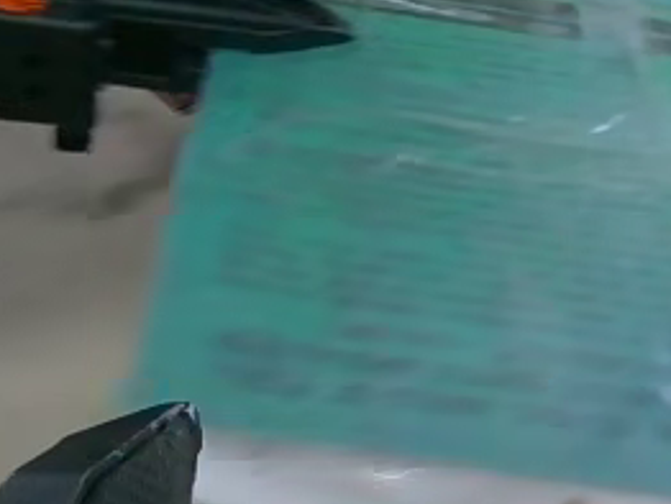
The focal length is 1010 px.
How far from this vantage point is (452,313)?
200 millimetres

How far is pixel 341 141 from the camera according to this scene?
0.247 metres

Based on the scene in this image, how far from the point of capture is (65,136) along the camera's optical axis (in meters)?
0.283

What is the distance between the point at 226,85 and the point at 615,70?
113 millimetres

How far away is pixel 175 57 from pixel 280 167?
5.9 cm

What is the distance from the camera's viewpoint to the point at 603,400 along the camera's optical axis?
18.8 centimetres

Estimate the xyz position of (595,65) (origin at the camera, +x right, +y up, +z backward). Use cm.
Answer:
(7.6, 5.4, -29.2)

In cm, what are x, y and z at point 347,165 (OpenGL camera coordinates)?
(0.3, 2.0, -23.9)

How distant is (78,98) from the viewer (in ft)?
0.893

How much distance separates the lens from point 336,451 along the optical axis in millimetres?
172

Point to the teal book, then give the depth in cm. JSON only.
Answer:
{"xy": [477, 275], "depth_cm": 21.1}

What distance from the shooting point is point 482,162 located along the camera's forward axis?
0.246m

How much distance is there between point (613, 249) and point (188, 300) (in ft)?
0.316

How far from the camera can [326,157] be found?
0.241 m
